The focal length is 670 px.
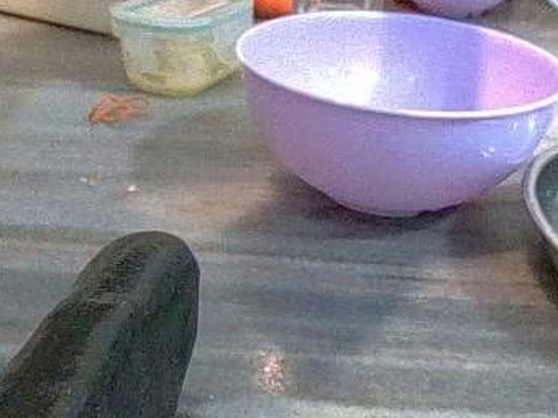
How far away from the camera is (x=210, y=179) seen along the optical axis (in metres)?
0.318

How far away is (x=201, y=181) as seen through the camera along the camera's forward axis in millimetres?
316

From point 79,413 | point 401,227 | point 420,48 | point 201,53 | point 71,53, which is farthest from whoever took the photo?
point 71,53

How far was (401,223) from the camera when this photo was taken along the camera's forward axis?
284 mm

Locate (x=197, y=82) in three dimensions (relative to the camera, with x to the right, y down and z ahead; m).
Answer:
(-0.047, -0.075, 0.407)

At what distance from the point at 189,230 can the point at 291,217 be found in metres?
0.043

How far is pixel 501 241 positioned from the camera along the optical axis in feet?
0.886

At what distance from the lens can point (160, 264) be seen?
0.090m

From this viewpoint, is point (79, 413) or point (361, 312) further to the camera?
point (361, 312)

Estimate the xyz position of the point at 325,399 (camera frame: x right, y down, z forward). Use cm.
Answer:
(1.4, 5.7, 19.6)

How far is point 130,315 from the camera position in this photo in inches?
3.03

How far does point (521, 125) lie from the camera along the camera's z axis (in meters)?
0.235

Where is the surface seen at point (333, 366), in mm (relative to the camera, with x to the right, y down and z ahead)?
(18, 50, 208)

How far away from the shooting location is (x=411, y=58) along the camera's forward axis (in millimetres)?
338

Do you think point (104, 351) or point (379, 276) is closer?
point (104, 351)

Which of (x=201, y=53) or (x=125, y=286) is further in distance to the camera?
(x=201, y=53)

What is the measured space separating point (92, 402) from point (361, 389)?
146mm

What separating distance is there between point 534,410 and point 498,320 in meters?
0.042

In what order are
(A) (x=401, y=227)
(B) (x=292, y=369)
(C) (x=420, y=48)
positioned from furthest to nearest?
(C) (x=420, y=48), (A) (x=401, y=227), (B) (x=292, y=369)

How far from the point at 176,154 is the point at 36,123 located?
8.5 cm

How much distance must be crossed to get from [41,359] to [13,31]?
0.496 metres

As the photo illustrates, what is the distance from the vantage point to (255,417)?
0.193 meters

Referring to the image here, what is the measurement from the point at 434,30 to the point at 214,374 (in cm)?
21.5
